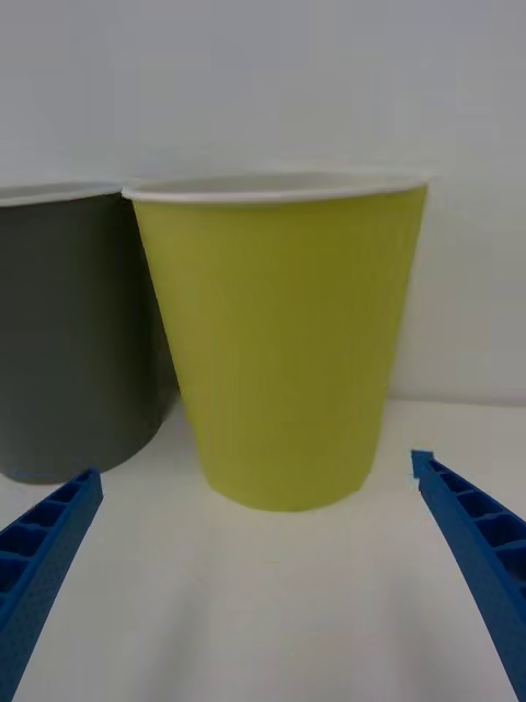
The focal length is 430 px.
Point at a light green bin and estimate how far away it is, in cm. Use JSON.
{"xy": [284, 341], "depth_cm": 25.1}
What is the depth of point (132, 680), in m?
0.221
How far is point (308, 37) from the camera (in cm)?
33.9
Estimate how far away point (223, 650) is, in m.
0.232
